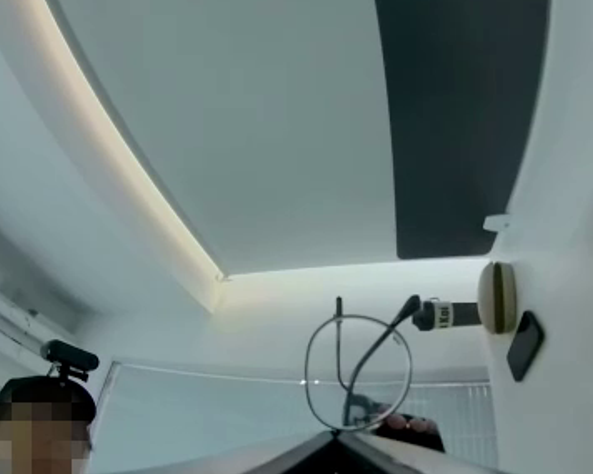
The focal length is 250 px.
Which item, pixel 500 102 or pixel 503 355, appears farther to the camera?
pixel 503 355

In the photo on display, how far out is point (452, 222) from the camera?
52.1 cm

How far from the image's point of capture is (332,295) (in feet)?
3.098

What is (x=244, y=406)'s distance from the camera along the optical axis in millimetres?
791

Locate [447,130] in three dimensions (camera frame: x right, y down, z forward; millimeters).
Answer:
(254, -203, 402)

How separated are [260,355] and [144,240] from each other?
0.601m

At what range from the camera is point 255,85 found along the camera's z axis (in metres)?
0.593

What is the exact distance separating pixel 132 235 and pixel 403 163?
872 mm

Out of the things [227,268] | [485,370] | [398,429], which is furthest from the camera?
[227,268]

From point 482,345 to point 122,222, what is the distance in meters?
1.254

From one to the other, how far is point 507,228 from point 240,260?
941 millimetres

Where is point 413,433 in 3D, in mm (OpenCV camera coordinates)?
(104, 174, 164)

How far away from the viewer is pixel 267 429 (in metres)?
0.705

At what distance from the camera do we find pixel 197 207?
2.949 feet

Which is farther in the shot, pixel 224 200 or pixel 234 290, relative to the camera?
pixel 234 290

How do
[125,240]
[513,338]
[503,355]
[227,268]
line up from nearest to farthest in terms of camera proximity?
1. [513,338]
2. [503,355]
3. [125,240]
4. [227,268]

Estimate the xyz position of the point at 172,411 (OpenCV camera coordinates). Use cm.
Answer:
(-57.3, 71.0, 88.0)

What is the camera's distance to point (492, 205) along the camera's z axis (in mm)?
463

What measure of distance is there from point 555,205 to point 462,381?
62.1cm

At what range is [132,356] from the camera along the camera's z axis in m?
1.160

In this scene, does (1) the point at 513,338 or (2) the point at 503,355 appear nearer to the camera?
(1) the point at 513,338

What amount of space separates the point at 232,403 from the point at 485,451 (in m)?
0.905

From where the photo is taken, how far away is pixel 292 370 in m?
0.805
